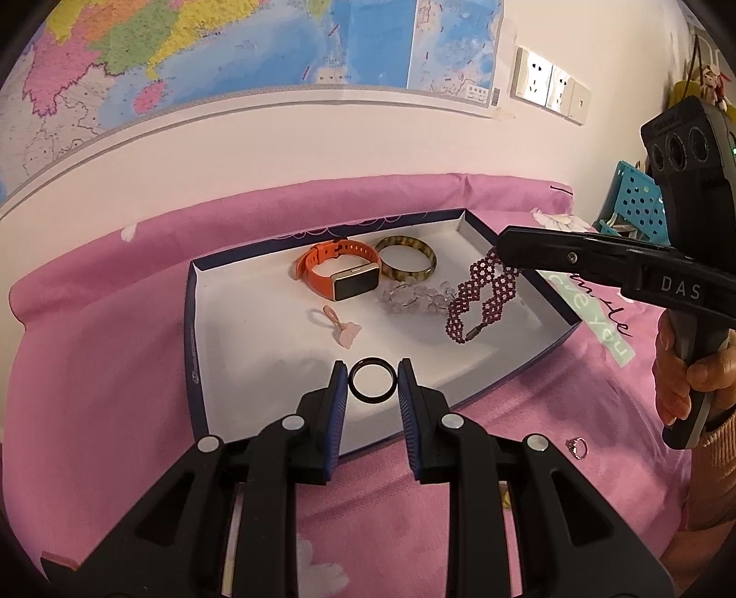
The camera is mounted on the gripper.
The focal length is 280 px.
Q1. Compute the depth of the shallow white tray in camera coordinates. Answer in a sentence.
A1. The estimated depth of the shallow white tray from the camera is 19.2 cm.

Q2. Determine whether the orange watch is narrower than 4.9 cm.
A2. No

Q3. I want to know how far the small pink charm is from the camera. Answer in a sentence.
A3. The camera sees the small pink charm at a depth of 20.7 cm.

